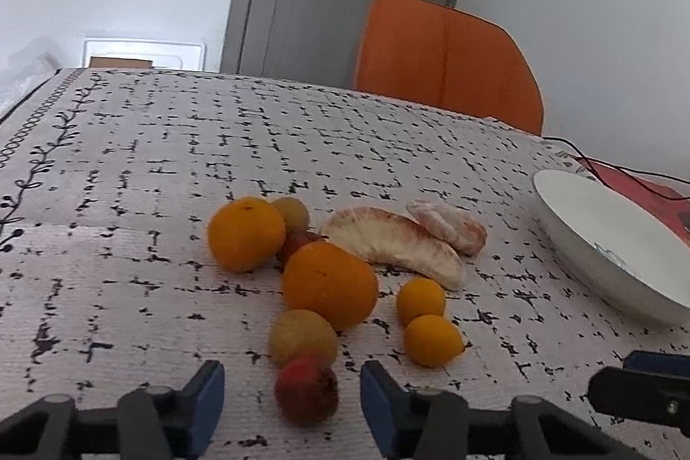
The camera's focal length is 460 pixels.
- will need to grip the small dark red fruit at (307, 383), how wide is it
[centimeters] Return JSON.
- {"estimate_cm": 2.2}
- Give me the range from the camera to the tan round fruit at (300, 333). [centimeters] Return JSON.
- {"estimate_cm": 17.6}
- The small dark red fruit at (307, 383) and the white bowl: which one is nearer to the camera? Return JSON.
- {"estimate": "small dark red fruit"}
